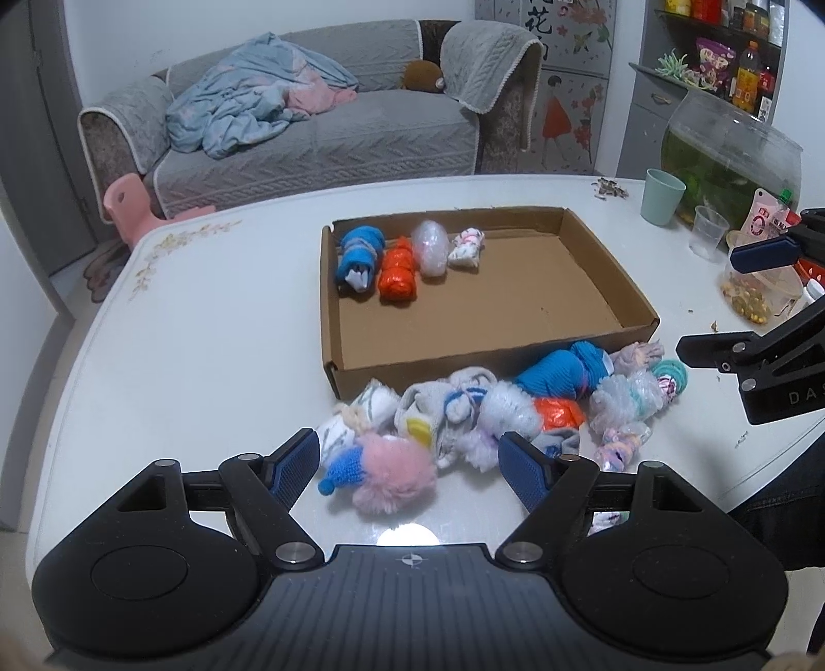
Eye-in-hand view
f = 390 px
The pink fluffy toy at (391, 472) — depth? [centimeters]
24.2 centimeters
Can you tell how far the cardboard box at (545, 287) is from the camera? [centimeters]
42.7 centimeters
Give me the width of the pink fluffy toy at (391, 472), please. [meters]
0.064 meters
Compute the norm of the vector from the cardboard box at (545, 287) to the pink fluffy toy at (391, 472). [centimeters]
29.3 centimeters
